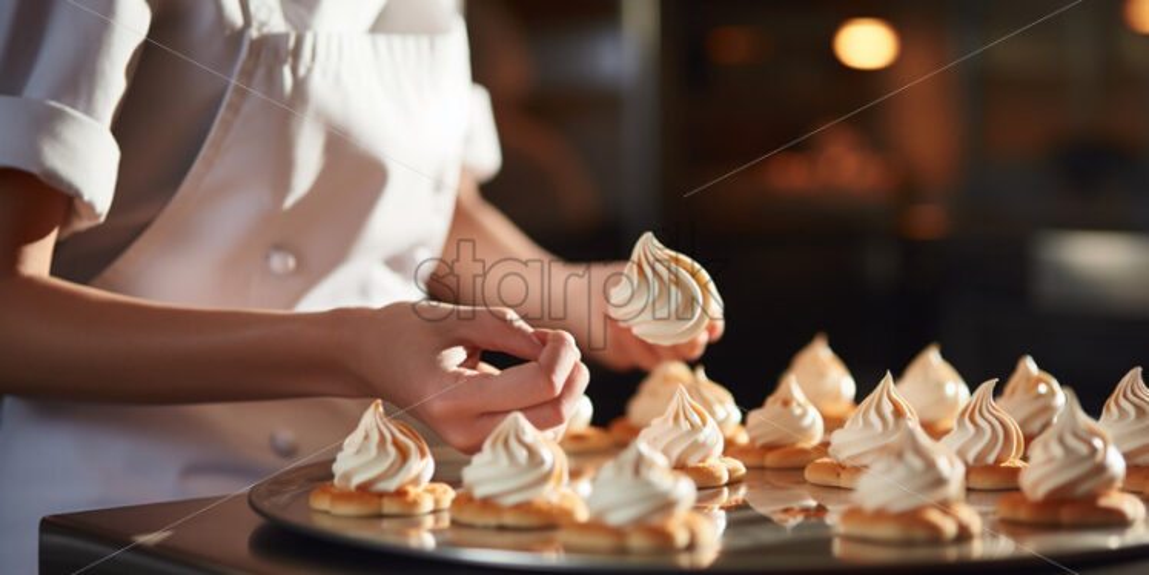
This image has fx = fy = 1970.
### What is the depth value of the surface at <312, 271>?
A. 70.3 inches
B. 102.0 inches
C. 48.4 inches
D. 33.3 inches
C

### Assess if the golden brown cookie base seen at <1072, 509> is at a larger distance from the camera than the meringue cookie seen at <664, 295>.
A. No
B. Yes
A

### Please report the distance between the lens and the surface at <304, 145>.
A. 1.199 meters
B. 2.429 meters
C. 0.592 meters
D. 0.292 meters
A

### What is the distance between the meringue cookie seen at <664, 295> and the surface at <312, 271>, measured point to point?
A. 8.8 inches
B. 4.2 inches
A

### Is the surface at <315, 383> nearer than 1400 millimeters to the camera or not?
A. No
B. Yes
B

